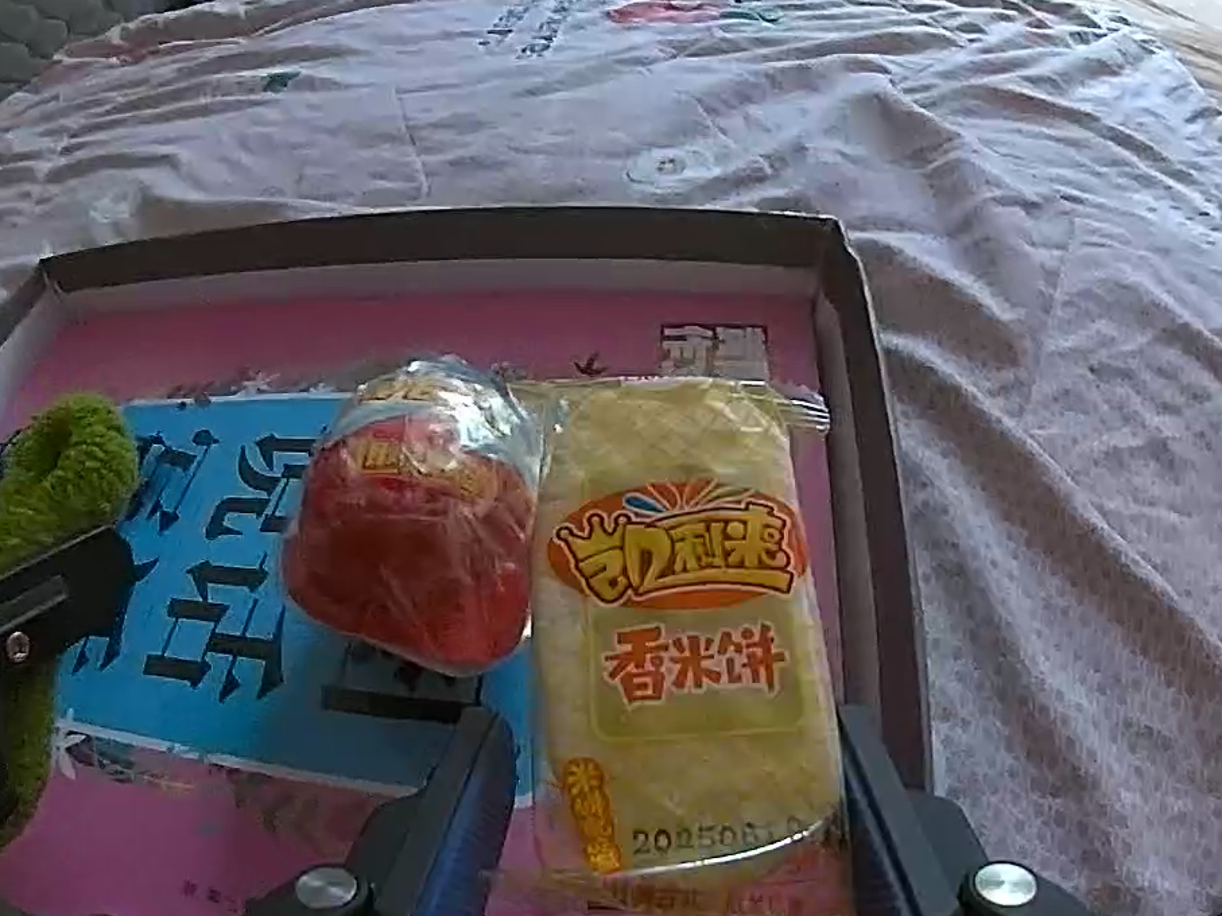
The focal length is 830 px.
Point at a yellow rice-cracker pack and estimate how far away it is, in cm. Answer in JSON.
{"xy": [687, 798], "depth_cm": 9.5}
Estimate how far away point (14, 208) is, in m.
0.345
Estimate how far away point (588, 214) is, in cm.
24.2
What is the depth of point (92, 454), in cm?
13.5
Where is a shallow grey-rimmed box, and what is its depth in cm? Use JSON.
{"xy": [702, 256], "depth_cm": 24.6}
